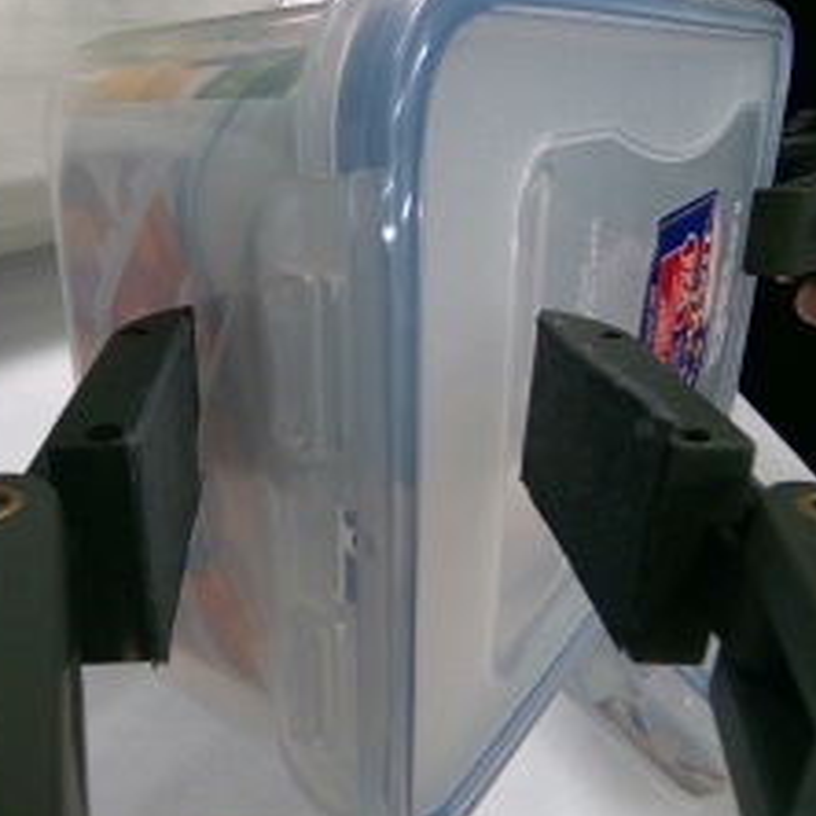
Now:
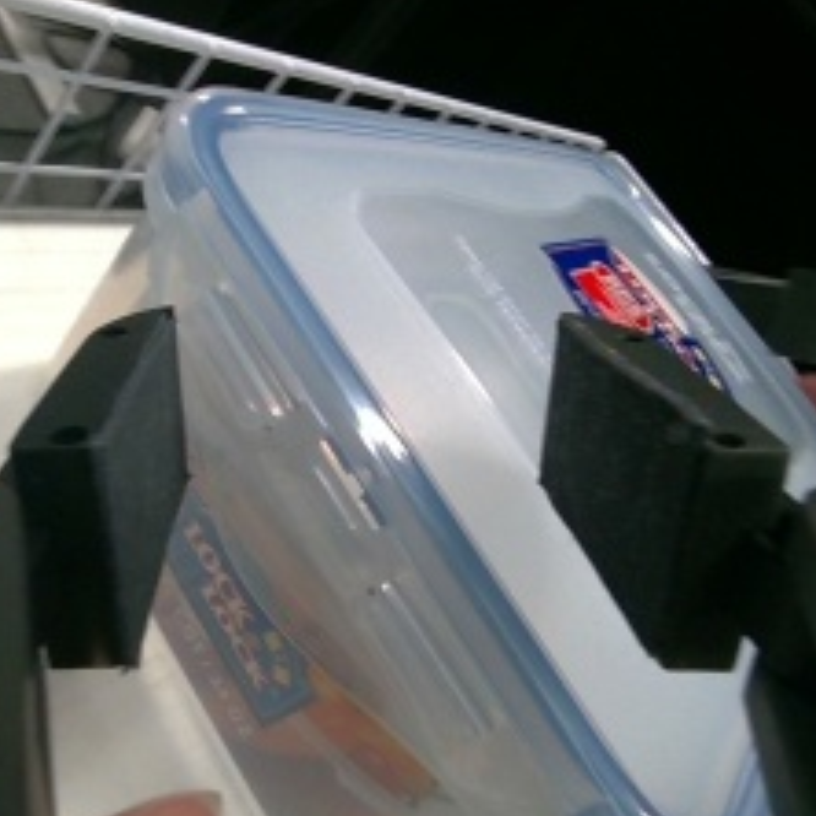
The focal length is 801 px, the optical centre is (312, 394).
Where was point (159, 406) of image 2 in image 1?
on the gripper
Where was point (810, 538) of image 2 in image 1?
on the gripper
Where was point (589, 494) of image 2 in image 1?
on the gripper
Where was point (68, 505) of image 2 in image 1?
on the gripper
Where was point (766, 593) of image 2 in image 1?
on the gripper
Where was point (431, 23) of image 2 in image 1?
out of view
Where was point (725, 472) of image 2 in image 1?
on the gripper
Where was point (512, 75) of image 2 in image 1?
out of view
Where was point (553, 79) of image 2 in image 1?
out of view
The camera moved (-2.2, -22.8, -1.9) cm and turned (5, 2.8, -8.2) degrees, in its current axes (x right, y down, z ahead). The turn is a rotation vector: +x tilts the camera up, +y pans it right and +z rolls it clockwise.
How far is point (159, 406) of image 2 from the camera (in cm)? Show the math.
Match in image 1: it moves with the camera, so can't triangulate
Depth ~ 9.3 cm
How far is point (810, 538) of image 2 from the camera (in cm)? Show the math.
Match in image 1: it moves with the camera, so can't triangulate
Depth ~ 6.7 cm
